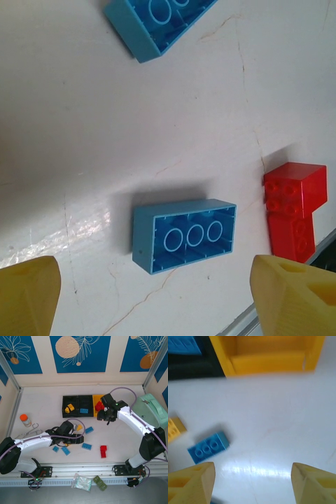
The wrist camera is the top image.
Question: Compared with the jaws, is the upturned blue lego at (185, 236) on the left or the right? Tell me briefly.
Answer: Right for the upturned blue lego at (185, 236).

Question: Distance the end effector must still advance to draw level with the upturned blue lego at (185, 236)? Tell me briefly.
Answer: 0.054 m along the approach axis.

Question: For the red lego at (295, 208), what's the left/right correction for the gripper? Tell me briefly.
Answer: 0.107 m to the right or so.

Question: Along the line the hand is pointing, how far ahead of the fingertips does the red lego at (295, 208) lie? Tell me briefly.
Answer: 0.104 m or so.

